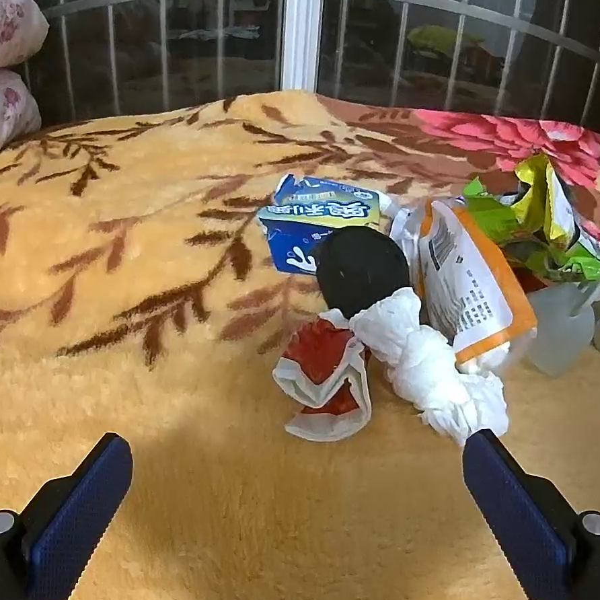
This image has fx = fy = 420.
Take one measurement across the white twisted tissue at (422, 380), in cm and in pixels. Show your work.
Real size ≈ 3.2 cm
Opposite edges: (404, 399), (453, 350)
Size in the image = √((453 - 404)² + (399 - 350)²) = 69 px
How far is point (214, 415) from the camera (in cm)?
19.4
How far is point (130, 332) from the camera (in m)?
0.24
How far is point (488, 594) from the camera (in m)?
0.13
